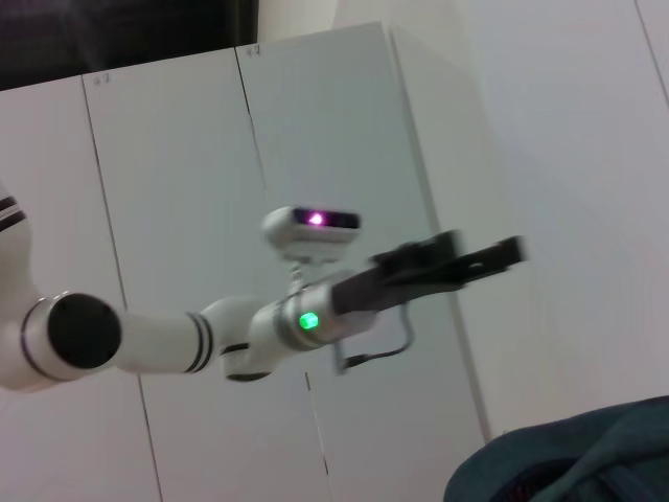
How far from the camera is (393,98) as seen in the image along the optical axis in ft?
5.348

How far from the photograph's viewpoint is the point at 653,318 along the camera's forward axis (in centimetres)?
75.8

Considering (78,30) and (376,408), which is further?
(78,30)

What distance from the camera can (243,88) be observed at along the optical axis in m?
1.618

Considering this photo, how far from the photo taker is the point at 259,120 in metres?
1.600

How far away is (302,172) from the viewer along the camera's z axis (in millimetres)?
1576

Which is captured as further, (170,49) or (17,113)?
(170,49)

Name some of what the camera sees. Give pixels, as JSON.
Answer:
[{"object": "bag", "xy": [569, 464]}]

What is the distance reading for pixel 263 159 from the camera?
1.577 meters

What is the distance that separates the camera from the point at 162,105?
1596mm

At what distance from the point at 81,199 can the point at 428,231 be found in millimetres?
839

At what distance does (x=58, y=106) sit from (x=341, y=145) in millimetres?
702

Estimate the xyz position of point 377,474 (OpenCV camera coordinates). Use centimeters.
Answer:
(8.4, 51.1, 147.4)

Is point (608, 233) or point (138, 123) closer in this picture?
point (608, 233)

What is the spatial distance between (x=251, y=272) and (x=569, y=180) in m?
0.843

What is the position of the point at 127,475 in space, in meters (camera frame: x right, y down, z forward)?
(-0.473, 0.489, 1.407)

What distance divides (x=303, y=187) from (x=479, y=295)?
20.19 inches

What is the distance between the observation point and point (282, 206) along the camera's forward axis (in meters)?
1.559
